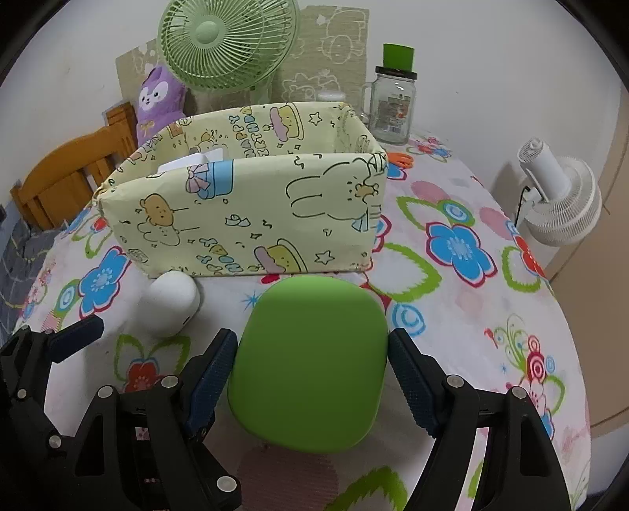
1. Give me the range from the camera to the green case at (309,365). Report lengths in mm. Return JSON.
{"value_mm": 107}
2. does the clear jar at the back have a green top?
yes, it does
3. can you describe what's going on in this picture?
a black two-jawed gripper is reaching over a round table, with a rounded green object between its jaws. behind that are a pale yellow fabric basket, a smooth white rounded object, a glass jar and a green fan. a wooden chair back is on the left and a small white fan is on the right.
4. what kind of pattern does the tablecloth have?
it's white with colorful flowers, green leaf outlines and swirls.
